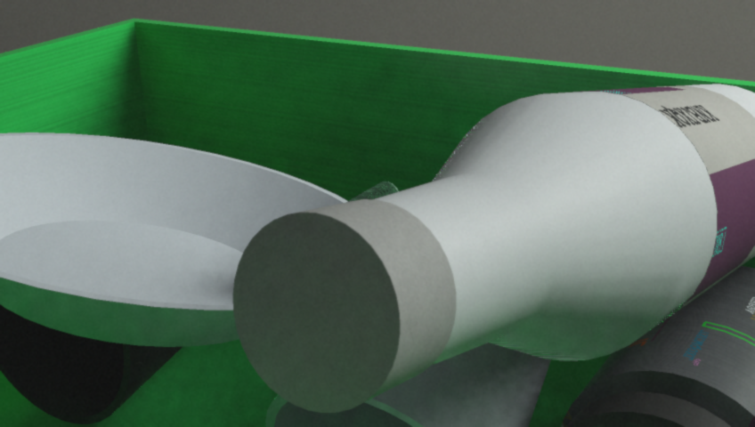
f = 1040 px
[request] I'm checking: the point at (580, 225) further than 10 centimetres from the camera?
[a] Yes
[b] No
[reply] a
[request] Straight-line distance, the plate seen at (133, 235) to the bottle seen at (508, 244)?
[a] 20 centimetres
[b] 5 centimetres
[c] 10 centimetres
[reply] a
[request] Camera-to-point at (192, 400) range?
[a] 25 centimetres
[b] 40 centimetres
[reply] b
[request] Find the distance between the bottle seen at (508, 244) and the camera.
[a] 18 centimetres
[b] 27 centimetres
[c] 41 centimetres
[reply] a
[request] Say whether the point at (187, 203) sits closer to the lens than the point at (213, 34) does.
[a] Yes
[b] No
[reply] a
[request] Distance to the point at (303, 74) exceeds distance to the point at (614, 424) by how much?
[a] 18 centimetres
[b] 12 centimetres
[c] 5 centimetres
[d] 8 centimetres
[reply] a
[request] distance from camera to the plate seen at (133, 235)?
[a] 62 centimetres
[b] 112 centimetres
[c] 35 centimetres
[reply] c
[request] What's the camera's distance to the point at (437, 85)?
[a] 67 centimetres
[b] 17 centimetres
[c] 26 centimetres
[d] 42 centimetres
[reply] d
